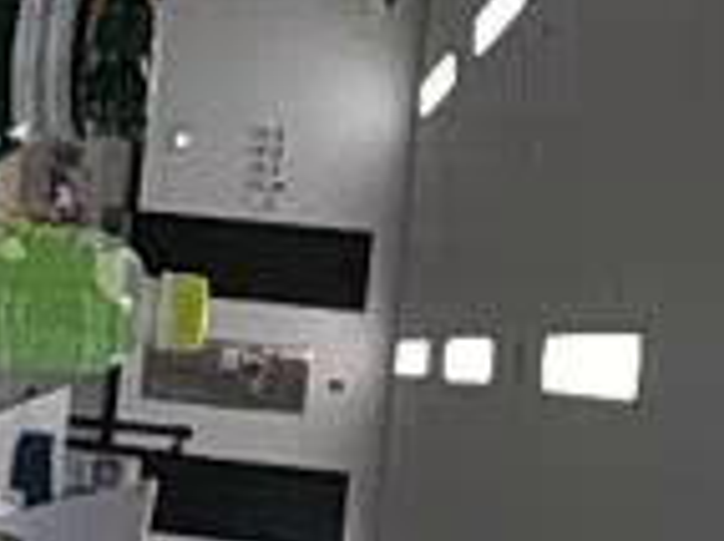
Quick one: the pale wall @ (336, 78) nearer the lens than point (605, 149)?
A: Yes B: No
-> B
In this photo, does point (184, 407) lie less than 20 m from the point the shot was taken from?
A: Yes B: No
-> A
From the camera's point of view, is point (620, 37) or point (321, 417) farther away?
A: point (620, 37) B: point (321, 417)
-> B
